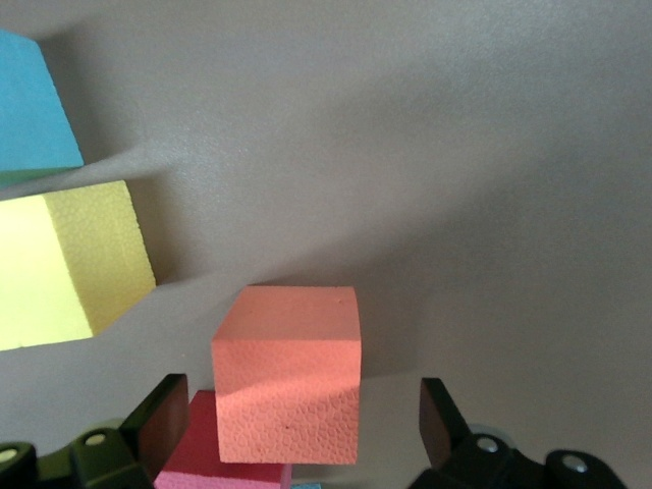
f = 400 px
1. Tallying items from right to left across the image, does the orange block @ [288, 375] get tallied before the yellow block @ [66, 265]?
yes
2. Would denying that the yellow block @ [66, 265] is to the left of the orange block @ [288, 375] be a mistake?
yes
